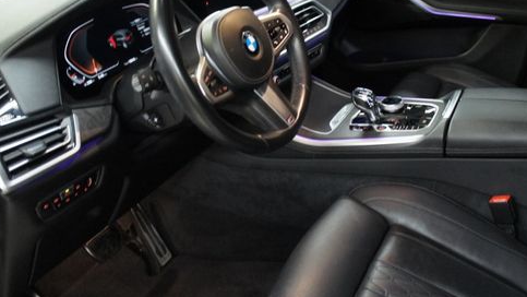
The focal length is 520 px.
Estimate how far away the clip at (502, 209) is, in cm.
107.3
